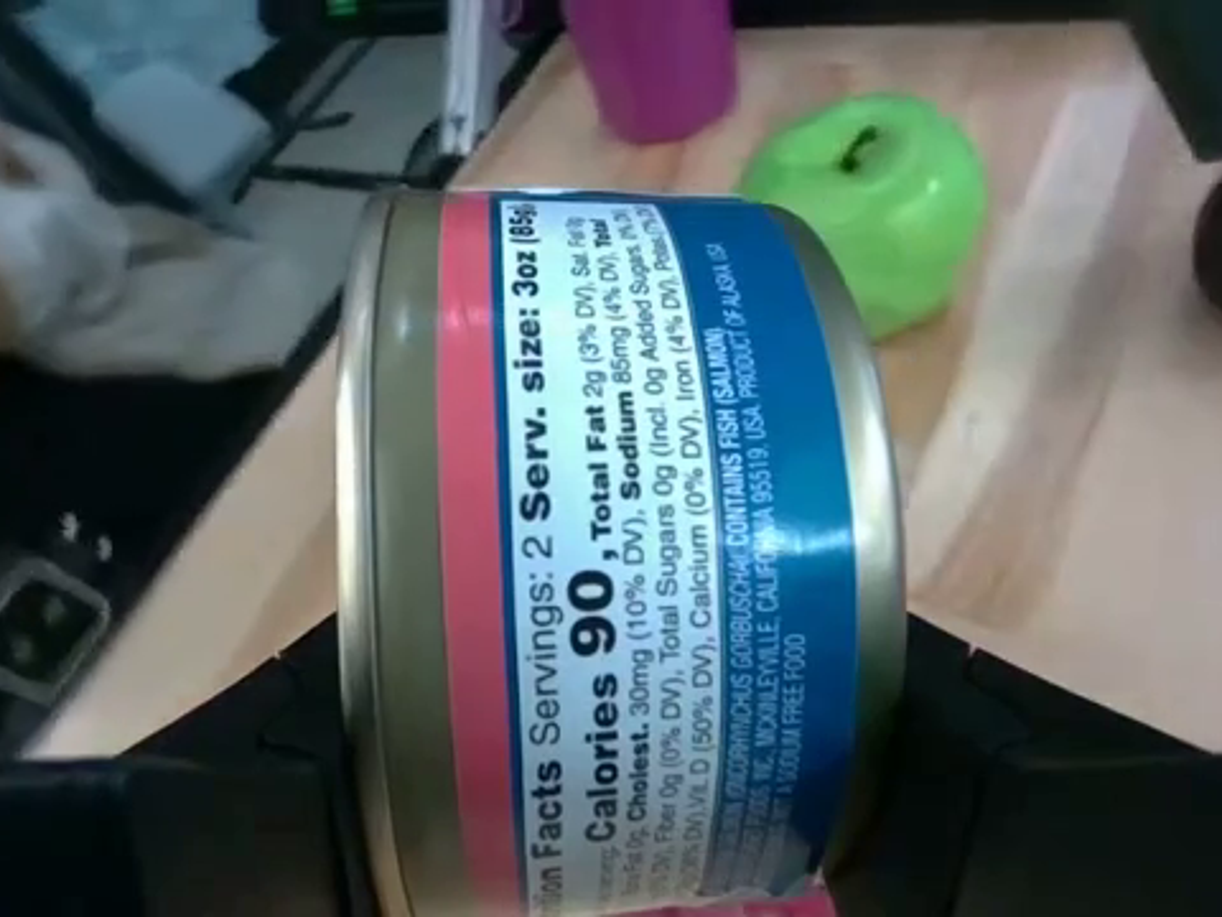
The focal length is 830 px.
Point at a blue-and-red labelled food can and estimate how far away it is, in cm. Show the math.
Pixel: (622, 508)
Endpoints: (345, 556), (900, 548)
Span in pixels = sqrt((900 - 345)**2 + (556 - 548)**2) = 555 px
Actual span ~ 4.4 cm
Depth = focal length * actual span / span in pixels = 830 * 4.4 / 555 = 6.6 cm
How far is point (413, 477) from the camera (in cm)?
6.6
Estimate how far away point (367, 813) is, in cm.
6.8
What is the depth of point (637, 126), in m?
0.402
